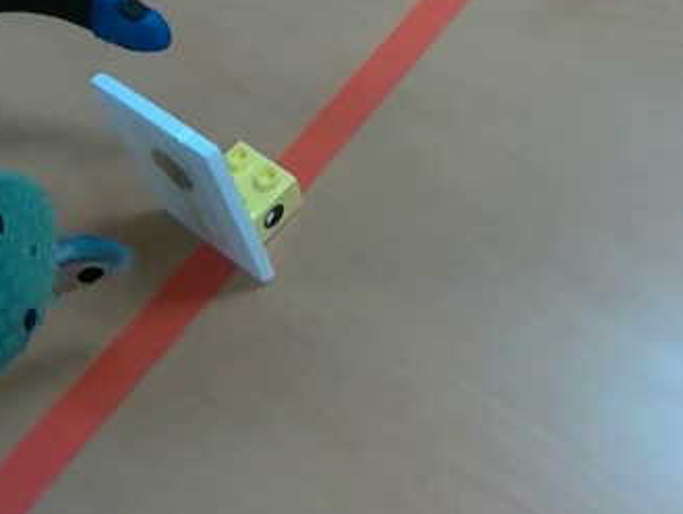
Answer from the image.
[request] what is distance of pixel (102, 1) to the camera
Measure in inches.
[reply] 11.8 inches.
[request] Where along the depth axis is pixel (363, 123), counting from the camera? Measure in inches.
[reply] 14.3 inches.
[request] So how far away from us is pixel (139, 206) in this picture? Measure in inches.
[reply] 14.2 inches.
